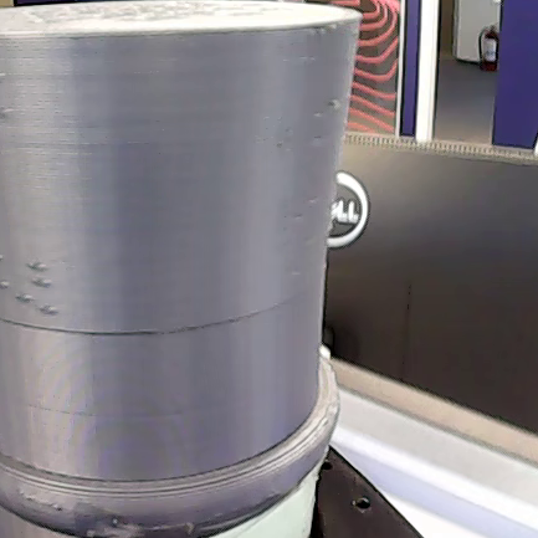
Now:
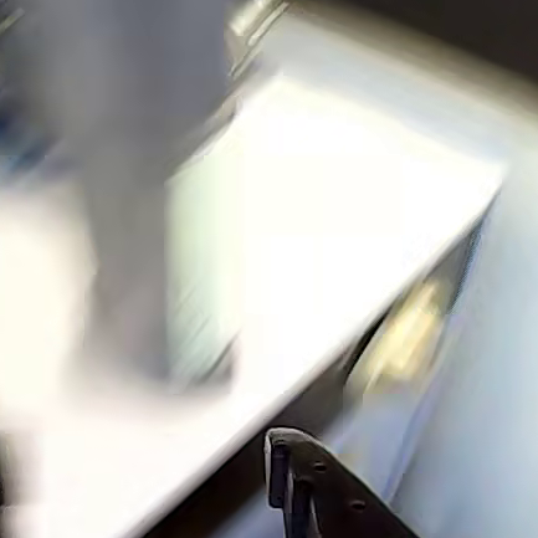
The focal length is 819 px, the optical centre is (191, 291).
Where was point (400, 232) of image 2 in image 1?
out of view
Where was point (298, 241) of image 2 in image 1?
out of view
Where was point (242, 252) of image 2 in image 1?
out of view
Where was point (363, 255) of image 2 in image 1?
out of view
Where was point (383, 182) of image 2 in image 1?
out of view
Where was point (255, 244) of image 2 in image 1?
out of view
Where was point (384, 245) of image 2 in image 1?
out of view
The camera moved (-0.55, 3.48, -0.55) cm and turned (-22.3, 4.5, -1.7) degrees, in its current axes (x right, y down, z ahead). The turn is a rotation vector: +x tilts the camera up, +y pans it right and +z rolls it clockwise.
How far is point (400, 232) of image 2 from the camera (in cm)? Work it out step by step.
In image 1: out of view, so can't triangulate
Estimated depth ≈ 24.2 cm
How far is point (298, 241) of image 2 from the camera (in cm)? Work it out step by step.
In image 1: out of view, so can't triangulate
Estimated depth ≈ 23.8 cm
